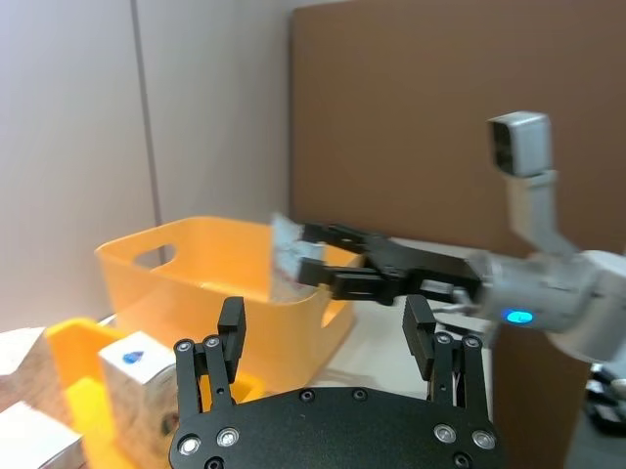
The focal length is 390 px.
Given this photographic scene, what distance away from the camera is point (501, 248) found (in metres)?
0.82

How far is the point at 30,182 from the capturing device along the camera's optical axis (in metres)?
0.42

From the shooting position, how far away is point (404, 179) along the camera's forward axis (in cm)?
86.5

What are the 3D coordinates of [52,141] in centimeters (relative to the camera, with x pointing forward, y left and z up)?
(44.0, 30.0, 11.0)

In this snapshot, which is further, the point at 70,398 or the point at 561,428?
the point at 561,428

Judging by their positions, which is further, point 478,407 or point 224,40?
point 224,40

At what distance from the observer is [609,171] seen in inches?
27.02

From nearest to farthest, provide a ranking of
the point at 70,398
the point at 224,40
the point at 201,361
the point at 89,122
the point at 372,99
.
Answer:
the point at 201,361
the point at 70,398
the point at 89,122
the point at 224,40
the point at 372,99

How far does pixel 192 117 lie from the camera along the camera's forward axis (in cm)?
64.8

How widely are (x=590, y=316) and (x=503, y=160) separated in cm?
15.0

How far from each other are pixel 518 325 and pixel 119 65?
0.56m

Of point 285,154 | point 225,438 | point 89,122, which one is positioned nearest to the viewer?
point 225,438

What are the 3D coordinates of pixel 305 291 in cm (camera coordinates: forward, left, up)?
(36.3, 0.6, -5.2)

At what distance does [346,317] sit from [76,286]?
354mm

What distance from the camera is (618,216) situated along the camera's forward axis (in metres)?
0.70

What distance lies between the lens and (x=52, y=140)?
0.44 meters

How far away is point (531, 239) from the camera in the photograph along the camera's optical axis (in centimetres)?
29.6

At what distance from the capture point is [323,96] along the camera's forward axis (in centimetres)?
89.0

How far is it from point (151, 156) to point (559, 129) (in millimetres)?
717

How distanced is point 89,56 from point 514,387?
1.03 meters

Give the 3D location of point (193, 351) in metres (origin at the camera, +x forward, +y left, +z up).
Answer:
(0.157, 0.049, -0.047)

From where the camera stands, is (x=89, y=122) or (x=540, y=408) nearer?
(x=89, y=122)

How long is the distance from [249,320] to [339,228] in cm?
12.3
